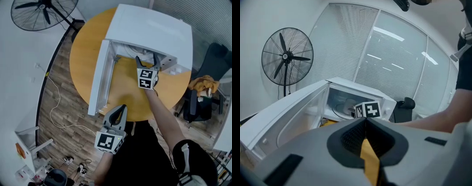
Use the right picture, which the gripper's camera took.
i need the depth for the microwave near <350, 91>
(in inches) Digits only.
14.6
I need to know which of point <392, 27> and point <325, 116> is farther from the camera.
point <392, 27>
distance from camera to point <404, 36> (inches)? Digits only.
27.7
